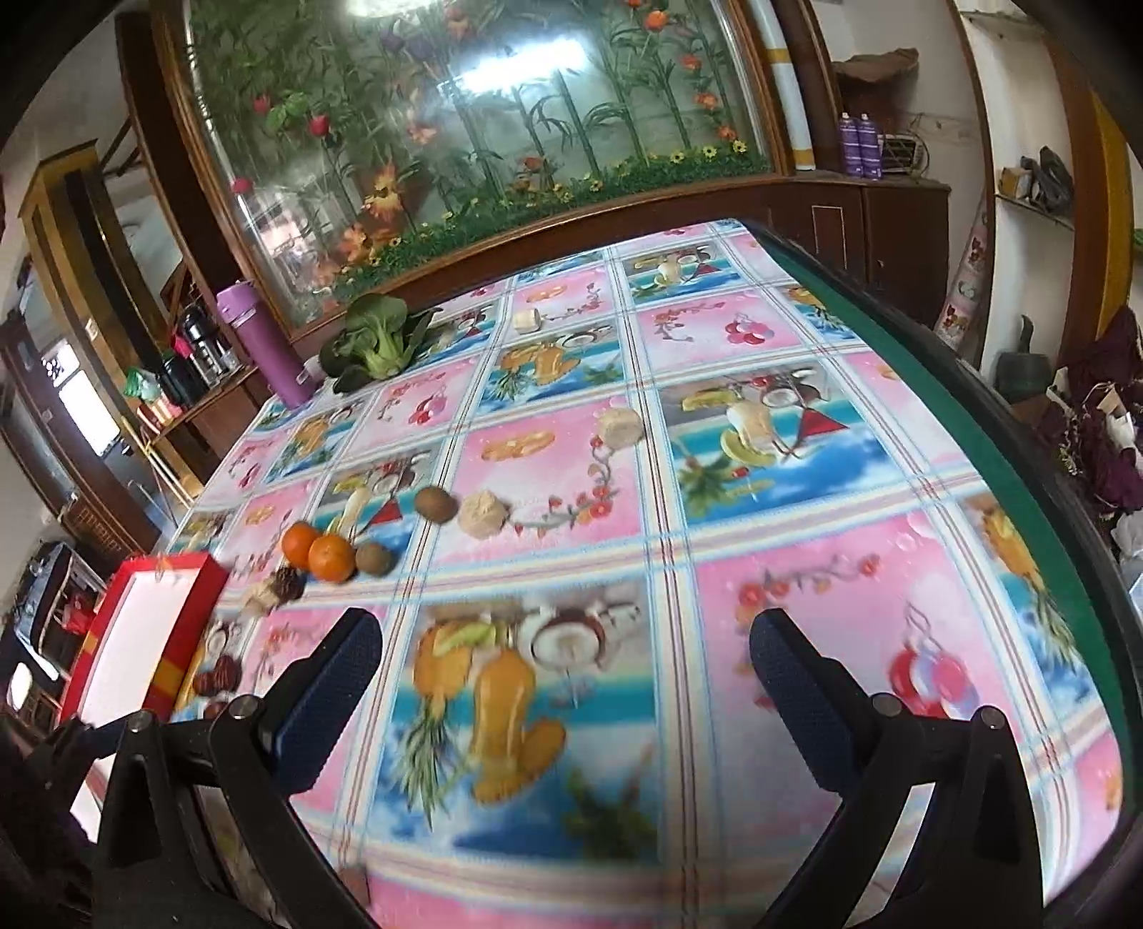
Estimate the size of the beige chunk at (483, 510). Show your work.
True size ≈ 2.7 cm
Endpoints: (471, 536), (492, 494)
Size in pixels = sqrt((492 - 471)^2 + (536 - 494)^2) = 47 px
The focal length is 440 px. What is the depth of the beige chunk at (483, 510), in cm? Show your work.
Distance from the camera = focal length * true size / size in pixels = 440 * 2.7 / 47 = 25.3 cm
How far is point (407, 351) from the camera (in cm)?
50.2
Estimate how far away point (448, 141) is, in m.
1.00
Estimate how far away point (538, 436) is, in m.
0.30
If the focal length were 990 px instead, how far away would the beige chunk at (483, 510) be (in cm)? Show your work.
Distance from the camera = focal length * true size / size in pixels = 990 * 2.7 / 47 = 56.9 cm
